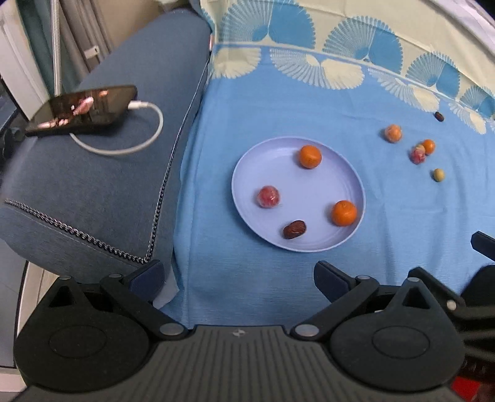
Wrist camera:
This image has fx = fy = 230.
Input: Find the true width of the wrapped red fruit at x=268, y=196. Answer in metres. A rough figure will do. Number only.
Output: 0.03
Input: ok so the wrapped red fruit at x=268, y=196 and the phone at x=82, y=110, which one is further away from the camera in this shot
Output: wrapped red fruit
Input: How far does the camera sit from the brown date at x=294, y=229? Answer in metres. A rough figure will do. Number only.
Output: 0.29
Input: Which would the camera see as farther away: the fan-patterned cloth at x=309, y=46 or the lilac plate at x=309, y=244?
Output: fan-patterned cloth
